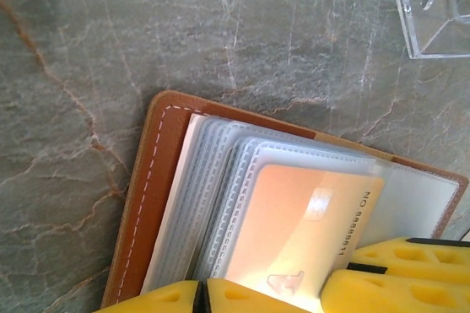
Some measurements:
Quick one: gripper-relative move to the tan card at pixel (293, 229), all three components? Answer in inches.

1 inch right / 1 inch up / 0 inches forward

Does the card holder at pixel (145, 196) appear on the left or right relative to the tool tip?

left

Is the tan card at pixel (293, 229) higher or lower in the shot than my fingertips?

higher

